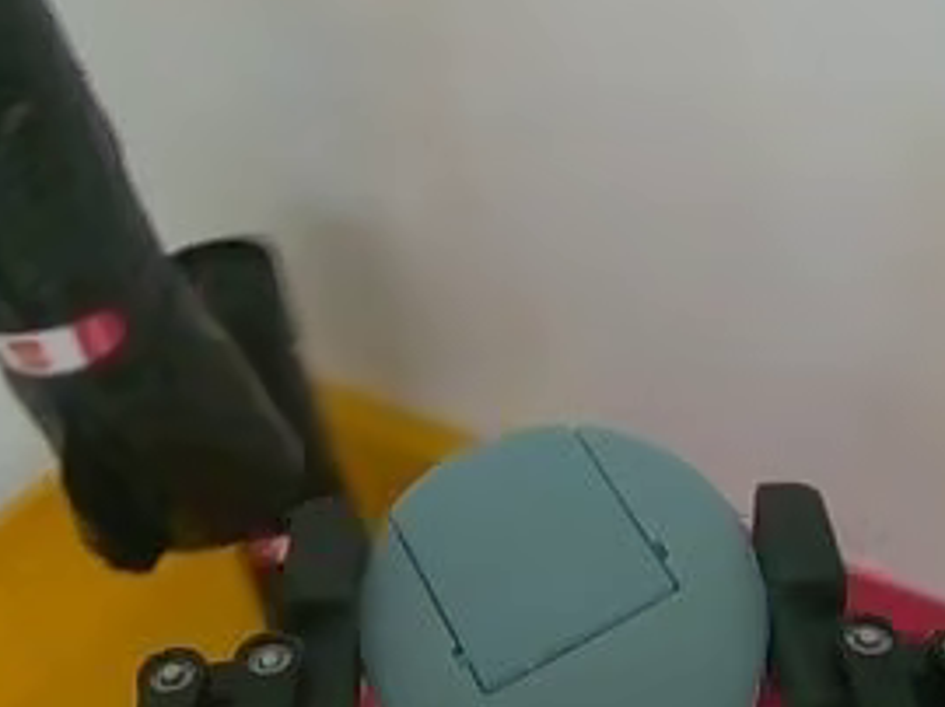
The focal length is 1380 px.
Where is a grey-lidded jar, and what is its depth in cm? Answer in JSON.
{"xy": [572, 547], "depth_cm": 15.5}
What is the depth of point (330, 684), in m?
0.15
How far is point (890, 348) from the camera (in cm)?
34.5
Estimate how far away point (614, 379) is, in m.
0.42
